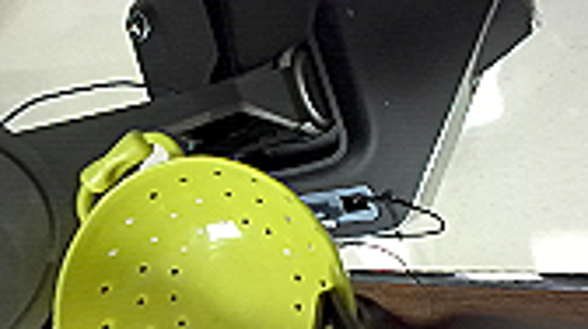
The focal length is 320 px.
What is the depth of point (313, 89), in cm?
40.3
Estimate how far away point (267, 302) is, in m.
0.151
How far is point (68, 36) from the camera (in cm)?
123.5
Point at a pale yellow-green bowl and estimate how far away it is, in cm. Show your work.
Location: (201, 250)
Endpoints: (78, 229), (323, 229)
Span in pixels = 323 - 78 = 245 px
True span: about 11.2 cm
Distance = focal length * true span / span in pixels = 320 * 11.2 / 245 = 14.6 cm
